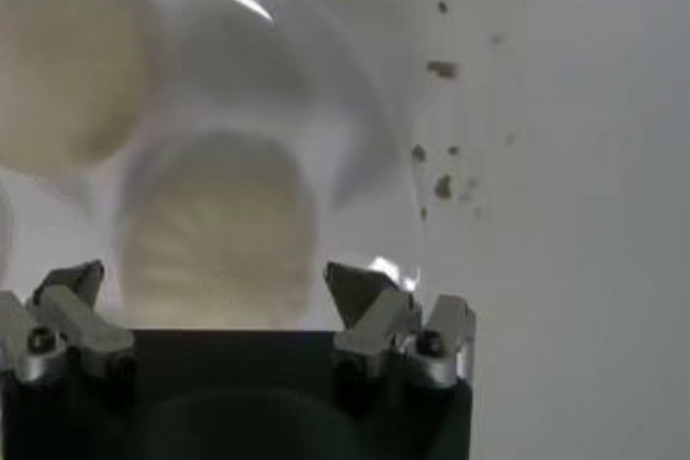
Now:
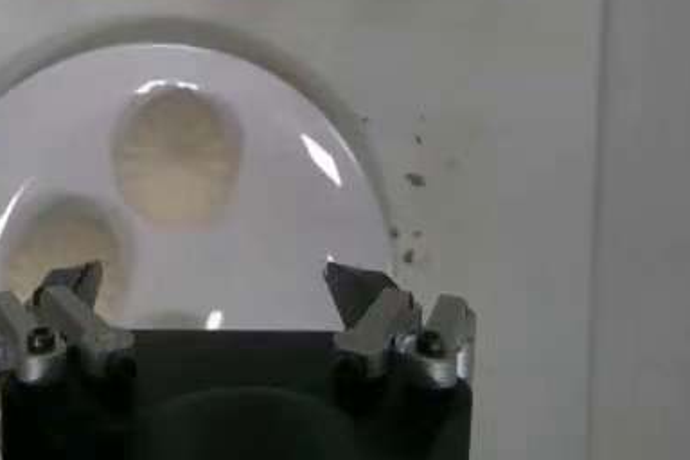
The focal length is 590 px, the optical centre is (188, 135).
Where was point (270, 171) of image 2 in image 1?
[215, 76]
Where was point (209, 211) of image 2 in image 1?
[125, 147]
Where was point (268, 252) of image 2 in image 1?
[225, 202]
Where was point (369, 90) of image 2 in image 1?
out of view
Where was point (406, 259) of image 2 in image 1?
[441, 192]
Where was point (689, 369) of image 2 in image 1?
out of view
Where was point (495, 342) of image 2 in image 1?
[586, 303]
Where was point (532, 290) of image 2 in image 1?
[637, 220]
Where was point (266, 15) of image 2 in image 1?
out of view
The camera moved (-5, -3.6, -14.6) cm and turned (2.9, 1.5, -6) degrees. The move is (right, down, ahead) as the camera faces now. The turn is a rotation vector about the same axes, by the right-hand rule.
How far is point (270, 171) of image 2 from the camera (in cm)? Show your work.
In image 1: (215, 76)
Lens distortion: small
Without the rotation = (215, 76) rotated by (-2.9, -1.5, 6) degrees = (204, 108)
Shift in x = 204 - 270 = -66 px
Pixels from centre = 204 - 188 = 16 px
Depth = (focal length · move right - pixels from centre · move ahead) / shift = (590 · (-5) - 16 · (-14.6)) / (-66) = (-2950 - (-233.6)) / (-66) = -2716.4 / (-66) = 41.2 cm
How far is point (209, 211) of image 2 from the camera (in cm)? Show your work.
In image 1: (125, 147)
Lens distortion: small
Without the rotation = (125, 147) rotated by (-2.9, -1.5, 6) degrees = (107, 169)
Shift in x = 107 - 209 = -102 px
Pixels from centre = 107 - 188 = -81 px
Depth = (focal length · move right - pixels from centre · move ahead) / shift = (590 · (-5) - (-81) · (-14.6)) / (-102) = (-2950 - 1182.6) / (-102) = -4132.6 / (-102) = 40.5 cm
